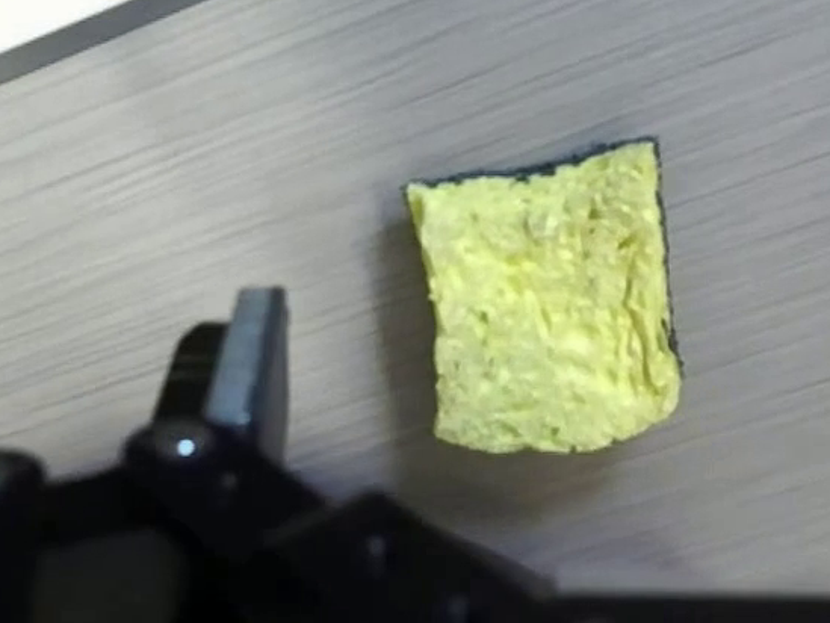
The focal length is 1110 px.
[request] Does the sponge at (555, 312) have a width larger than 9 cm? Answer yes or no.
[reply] no
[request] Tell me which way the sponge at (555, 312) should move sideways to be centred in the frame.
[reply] left
